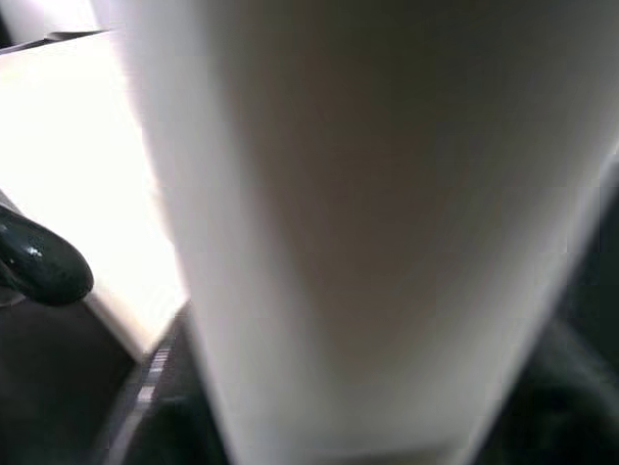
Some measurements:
### how far away is the spot at (x=191, y=56) from the camera in this shot
Answer in mm. A rough figure will do. Format: JSON
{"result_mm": 44}

### What's the as-the-crow-flies distance from the spot at (x=191, y=56) to the spot at (x=334, y=59), in mm? A rough figure will do. Format: JSON
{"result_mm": 15}

### Tell me how far into the scene the spot at (x=216, y=133) sits, measured from the camera. Answer in mm. A rough figure will do. Format: JSON
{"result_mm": 47}

### How far back from the lens is the spot at (x=590, y=41), in mm? A rough figure will do. Format: JSON
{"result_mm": 41}

### So how far is the spot at (x=216, y=133) from the spot at (x=465, y=207), in mm? A rough figure will do. Format: JSON
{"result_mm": 30}

### Quick check: how far is the spot at (x=306, y=203) from the spot at (x=590, y=41), in mm? A rough figure will do. Format: JSON
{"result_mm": 33}

### So how far away from us is the spot at (x=331, y=180) in this picture, in mm? A rough figure will do. Format: JSON
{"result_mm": 46}

### Checking: how far is the spot at (x=306, y=203) from my camera right now, in mm? A rough figure will do. Format: JSON
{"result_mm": 48}

